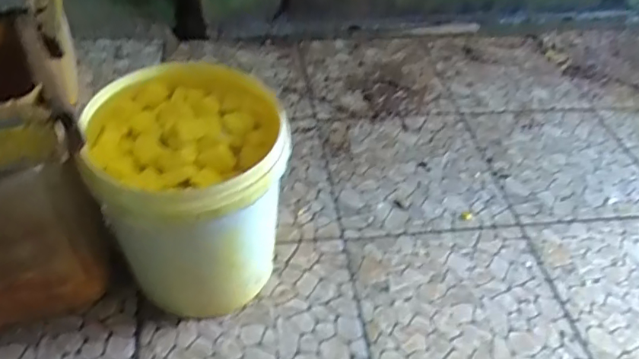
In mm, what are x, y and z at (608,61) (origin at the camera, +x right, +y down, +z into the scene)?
(912, -374, 1639)

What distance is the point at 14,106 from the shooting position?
2.022 feet

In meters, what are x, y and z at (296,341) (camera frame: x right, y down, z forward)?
(-0.041, 0.287, 0.920)

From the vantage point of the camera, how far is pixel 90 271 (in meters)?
0.908

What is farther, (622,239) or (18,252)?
(622,239)

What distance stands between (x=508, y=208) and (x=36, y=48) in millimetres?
968

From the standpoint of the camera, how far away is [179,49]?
4.990ft

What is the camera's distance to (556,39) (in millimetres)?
1683

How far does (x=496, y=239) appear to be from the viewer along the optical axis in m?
1.105

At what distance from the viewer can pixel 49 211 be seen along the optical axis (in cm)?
75.6

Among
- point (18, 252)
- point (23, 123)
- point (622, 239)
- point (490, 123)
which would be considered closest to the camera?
point (23, 123)

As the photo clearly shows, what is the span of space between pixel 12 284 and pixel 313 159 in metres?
0.656

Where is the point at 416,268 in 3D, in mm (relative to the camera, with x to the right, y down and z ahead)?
(195, 178, 1041)

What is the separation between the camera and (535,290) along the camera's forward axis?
1.019 metres

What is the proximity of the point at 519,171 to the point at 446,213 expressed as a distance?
248mm

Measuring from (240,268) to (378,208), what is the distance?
15.19 inches

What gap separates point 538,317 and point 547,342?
0.051m

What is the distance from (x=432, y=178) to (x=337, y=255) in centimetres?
33.4

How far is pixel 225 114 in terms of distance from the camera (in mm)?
889

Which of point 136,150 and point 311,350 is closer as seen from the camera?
point 136,150

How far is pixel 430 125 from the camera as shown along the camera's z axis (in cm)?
136.2

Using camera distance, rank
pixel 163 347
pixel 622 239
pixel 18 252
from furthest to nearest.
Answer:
pixel 622 239
pixel 163 347
pixel 18 252

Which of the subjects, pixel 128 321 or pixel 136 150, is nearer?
pixel 136 150
